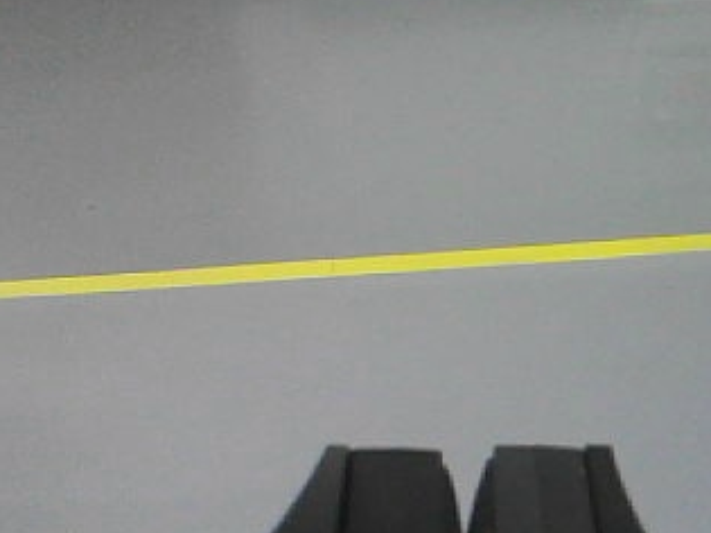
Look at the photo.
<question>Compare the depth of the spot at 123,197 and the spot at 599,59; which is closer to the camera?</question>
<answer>The spot at 123,197.</answer>
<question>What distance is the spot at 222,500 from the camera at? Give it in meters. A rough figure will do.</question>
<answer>Around 1.4 m.</answer>
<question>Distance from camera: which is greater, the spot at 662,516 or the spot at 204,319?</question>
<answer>The spot at 204,319.</answer>
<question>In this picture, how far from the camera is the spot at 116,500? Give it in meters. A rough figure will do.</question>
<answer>Around 1.4 m.</answer>
